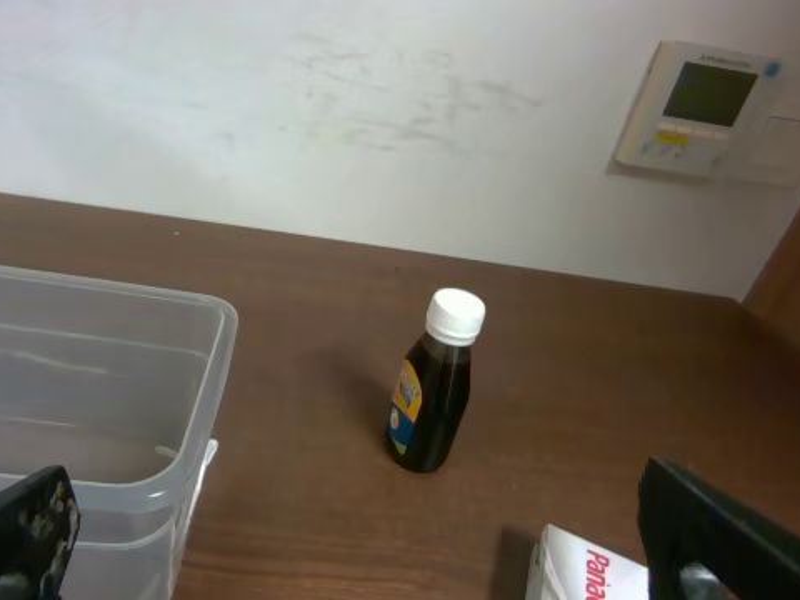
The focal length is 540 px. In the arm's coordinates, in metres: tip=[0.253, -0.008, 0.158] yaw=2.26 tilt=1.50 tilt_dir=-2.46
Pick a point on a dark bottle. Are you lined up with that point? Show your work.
Dark bottle: pixel (432, 385)
Going straight down, the gripper lands: below the picture
Error right in the picture: about 0.070 m
Error up in the picture: about 0.181 m
Picture right, in the arm's axes = (cos(yaw), sin(yaw)) = (cos(2.26), sin(2.26)) = (-0.636, 0.772)
Picture up, in the arm's axes = (-sin(yaw), cos(yaw)) = (-0.772, -0.636)
Move = error right * picture right + error up * picture up = 0.070 * (-0.636, 0.772) + 0.181 * (-0.772, -0.636) = (-0.184, -0.061) m
New position = tip + move = (0.253, -0.008) + (-0.184, -0.061) = (0.069, -0.069) m
Distance to move = sqrt((-0.184)^2 + (-0.061)^2) = 0.194 m
Lined up (within 0.02 m)? 0.194 >= 0.02, so no
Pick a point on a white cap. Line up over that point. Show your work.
White cap: pixel (459, 309)
Going straight down, the gripper lands: below the picture
Error right in the picture: about 0.075 m
Error up in the picture: about 0.190 m
Picture right, in the arm's axes = (cos(yaw), sin(yaw)) = (cos(2.26), sin(2.26)) = (-0.636, 0.772)
Picture up, in the arm's axes = (-sin(yaw), cos(yaw)) = (-0.772, -0.636)
Move = error right * picture right + error up * picture up = 0.075 * (-0.636, 0.772) + 0.190 * (-0.772, -0.636) = (-0.194, -0.063) m
New position = tip + move = (0.253, -0.008) + (-0.194, -0.063) = (0.059, -0.071) m
Distance to move = sqrt((-0.194)^2 + (-0.063)^2) = 0.204 m
Lined up already (within 0.02 m)? 0.204 >= 0.02, so no
